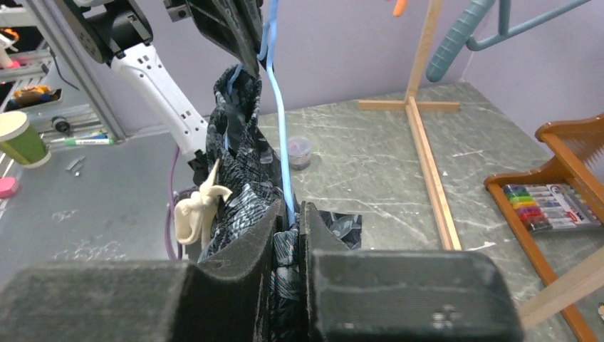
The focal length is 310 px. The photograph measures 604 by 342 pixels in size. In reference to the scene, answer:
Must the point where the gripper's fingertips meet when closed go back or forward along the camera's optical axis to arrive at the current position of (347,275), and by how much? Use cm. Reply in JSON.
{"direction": "back", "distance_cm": 11.7}

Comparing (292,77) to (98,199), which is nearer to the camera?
(98,199)

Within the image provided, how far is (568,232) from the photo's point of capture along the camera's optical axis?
1.891ft

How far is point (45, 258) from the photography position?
0.569 metres

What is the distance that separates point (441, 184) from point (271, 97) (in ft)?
1.592

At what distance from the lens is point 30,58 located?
1078 millimetres

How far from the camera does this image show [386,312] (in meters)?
0.030

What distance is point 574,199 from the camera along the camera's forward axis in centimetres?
59.4

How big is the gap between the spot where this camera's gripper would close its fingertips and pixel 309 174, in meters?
0.548

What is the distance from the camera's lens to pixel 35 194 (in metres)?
0.672

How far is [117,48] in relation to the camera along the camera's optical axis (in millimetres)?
458

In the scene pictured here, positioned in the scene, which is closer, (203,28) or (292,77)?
(203,28)

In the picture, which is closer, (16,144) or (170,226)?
(170,226)

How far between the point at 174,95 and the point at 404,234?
480 millimetres

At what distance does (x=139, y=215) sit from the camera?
0.628 m

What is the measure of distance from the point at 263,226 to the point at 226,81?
0.241 meters

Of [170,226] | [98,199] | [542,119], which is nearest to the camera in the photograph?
[170,226]

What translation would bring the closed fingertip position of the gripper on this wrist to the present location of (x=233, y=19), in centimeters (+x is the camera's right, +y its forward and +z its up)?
(-4.3, 5.3, 11.7)

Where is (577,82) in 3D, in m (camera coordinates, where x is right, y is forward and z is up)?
(0.567, 0.642, 0.183)

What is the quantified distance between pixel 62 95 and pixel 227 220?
102.7 centimetres

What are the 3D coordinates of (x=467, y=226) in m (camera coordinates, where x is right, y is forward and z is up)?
(0.310, 0.594, -0.111)

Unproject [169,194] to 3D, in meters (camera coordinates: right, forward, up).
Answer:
(-0.288, 0.645, -0.051)

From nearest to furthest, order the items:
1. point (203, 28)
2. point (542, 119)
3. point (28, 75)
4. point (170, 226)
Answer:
point (203, 28) < point (170, 226) < point (542, 119) < point (28, 75)

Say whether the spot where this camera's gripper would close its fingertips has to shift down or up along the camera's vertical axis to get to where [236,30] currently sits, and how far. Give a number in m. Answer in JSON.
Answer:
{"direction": "up", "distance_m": 0.111}

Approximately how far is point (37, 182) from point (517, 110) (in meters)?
1.183

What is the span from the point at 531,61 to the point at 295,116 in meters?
0.595

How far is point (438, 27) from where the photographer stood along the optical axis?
81.7 centimetres
